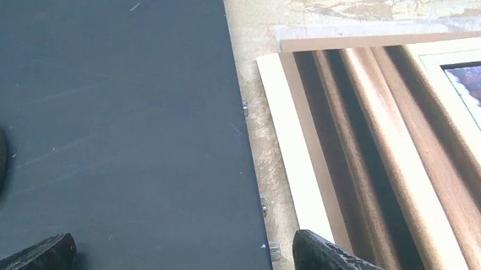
- What's the horizontal offset of the brown strip seen at (442,256) from the tool tip in this view?
A. left by 5.2 inches B. right by 5.2 inches
- B. right by 5.2 inches
- What is the depth gap between the gripper fingertips and the brown strip seen at (442,256), along the approach direction only?
- 0.5 inches
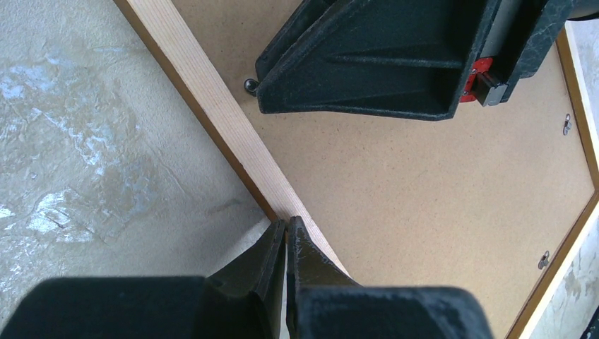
- What's the horizontal offset of the brown backing board seen at (470,236) from the tool tip in this view?
A. left by 5.7 inches B. right by 5.7 inches
- B. right by 5.7 inches
- What is the depth gap between the gripper fingertips and the brown backing board seen at (470,236), along the approach direction only?
A. 0.9 inches B. 1.8 inches C. 3.7 inches
- B. 1.8 inches
